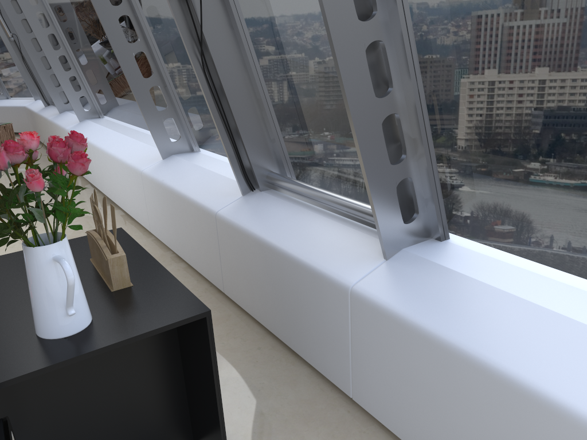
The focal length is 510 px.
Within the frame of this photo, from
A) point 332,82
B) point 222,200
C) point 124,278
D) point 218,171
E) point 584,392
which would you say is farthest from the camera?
point 218,171

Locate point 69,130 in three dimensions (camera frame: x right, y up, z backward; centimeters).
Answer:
(-313, 125, -710)

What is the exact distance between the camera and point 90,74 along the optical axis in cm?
667

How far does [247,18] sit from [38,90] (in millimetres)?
8362

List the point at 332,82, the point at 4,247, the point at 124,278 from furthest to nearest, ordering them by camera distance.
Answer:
the point at 4,247
the point at 332,82
the point at 124,278

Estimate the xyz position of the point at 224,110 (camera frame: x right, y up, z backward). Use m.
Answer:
(-0.42, 0.67, -3.12)

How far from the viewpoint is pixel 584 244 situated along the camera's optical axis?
5.75 feet

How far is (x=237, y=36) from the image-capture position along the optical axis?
9.64 feet

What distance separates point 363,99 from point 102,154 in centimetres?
436

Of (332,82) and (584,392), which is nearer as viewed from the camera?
(584,392)

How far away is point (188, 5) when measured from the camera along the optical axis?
2780 mm

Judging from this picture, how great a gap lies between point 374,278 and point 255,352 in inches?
40.0

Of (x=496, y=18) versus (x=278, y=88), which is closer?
(x=496, y=18)

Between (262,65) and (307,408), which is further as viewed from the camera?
(262,65)

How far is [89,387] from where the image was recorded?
1795 mm

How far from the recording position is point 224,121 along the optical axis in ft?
10.2

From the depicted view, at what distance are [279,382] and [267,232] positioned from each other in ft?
2.60

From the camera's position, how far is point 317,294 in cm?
242

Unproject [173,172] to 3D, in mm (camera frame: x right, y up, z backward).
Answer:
(-990, 395, -4191)

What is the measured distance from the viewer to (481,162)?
195cm

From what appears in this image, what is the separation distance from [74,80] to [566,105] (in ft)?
25.2

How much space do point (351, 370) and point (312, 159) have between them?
49.4 inches

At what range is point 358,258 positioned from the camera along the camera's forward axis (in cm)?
235
